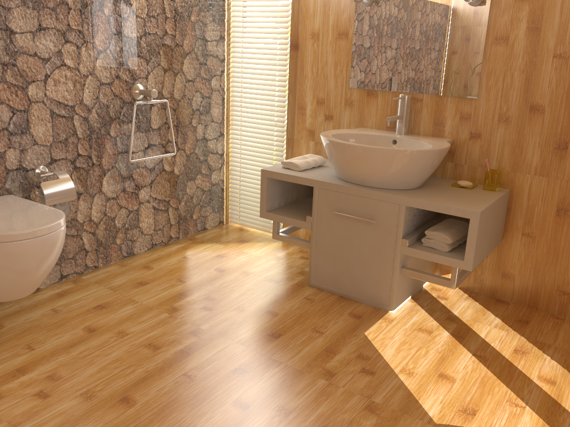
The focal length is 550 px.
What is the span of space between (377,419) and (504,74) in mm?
1672

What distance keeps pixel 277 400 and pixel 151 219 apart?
5.18ft

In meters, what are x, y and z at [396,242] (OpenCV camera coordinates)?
(0.51, 0.13, 2.50)

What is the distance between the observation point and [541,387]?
6.76 ft

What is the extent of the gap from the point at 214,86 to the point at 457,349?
6.84 ft

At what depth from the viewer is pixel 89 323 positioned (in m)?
2.39

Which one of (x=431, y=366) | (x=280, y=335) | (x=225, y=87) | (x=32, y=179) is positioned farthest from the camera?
(x=225, y=87)

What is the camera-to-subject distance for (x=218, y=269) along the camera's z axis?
3014 millimetres

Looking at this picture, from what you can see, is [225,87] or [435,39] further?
[225,87]

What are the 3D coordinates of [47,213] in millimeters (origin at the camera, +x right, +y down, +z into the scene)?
(-946, 1, 2192)

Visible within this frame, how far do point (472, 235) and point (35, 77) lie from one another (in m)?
2.01

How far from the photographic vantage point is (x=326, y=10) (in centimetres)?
299

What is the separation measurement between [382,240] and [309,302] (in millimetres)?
470

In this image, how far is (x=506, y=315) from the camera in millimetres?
2620

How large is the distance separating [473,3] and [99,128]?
1902mm

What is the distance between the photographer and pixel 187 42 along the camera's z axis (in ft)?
10.2

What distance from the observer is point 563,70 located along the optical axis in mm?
2398

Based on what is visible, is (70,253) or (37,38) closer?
(37,38)

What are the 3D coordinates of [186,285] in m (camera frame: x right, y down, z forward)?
(-0.50, 0.37, 2.80)

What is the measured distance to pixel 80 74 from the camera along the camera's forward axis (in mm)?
2605

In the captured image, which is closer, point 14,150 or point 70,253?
point 14,150

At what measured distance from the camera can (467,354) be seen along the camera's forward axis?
7.43 feet

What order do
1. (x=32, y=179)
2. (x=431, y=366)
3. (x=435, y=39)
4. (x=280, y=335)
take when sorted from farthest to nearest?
1. (x=435, y=39)
2. (x=32, y=179)
3. (x=280, y=335)
4. (x=431, y=366)
